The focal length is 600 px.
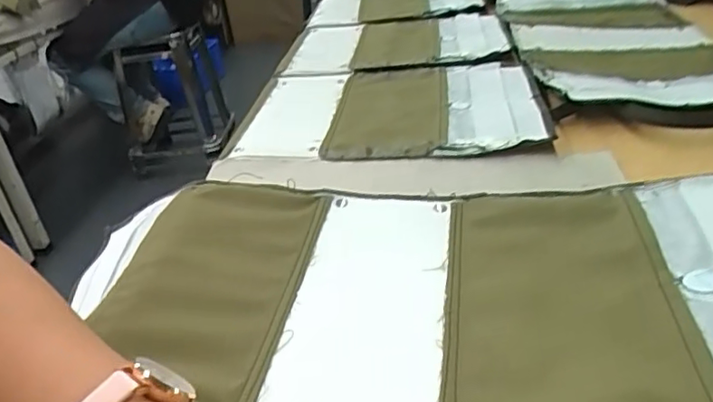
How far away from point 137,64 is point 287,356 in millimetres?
1994

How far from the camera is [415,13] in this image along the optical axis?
102.1 centimetres

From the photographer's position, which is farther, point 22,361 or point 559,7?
point 559,7

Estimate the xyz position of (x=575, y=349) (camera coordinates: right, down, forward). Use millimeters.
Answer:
(110, 75, 305)

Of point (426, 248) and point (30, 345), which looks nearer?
point (30, 345)

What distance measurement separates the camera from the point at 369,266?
19.69 inches

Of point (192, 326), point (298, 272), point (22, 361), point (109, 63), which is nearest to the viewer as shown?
point (22, 361)

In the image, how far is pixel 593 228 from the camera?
15.19 inches

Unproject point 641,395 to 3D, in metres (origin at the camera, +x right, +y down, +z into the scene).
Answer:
(0.125, 0.085, 0.264)

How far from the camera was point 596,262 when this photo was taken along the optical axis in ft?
1.184

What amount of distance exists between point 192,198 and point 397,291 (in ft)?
0.607

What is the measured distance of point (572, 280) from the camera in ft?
1.161

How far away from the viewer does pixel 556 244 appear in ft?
1.275

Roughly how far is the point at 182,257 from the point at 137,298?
1.69 inches

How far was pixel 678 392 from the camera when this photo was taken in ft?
0.857

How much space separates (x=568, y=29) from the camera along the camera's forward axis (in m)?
0.828

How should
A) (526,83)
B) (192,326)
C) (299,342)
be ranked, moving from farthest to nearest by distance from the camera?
(526,83)
(299,342)
(192,326)

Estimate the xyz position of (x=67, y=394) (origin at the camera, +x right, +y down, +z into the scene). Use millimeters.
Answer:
(-104, 70, 218)

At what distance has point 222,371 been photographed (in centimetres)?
31.7

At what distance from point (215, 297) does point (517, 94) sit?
0.415 m

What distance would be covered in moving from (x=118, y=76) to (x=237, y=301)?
2115 millimetres

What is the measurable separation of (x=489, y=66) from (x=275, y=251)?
0.448 metres

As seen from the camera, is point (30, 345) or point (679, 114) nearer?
point (30, 345)
